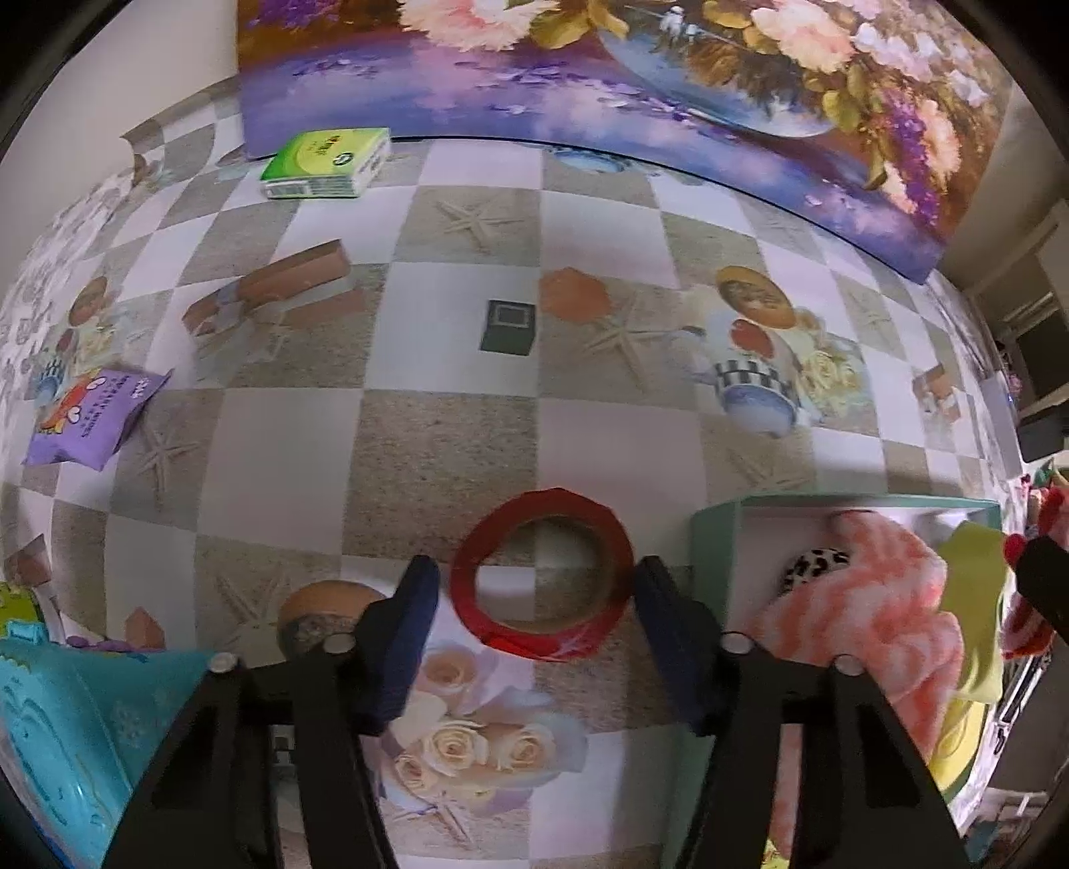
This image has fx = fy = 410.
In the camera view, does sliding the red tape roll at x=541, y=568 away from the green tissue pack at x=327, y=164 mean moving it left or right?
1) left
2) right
2)
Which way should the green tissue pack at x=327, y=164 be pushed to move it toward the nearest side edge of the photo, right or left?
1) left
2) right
1)
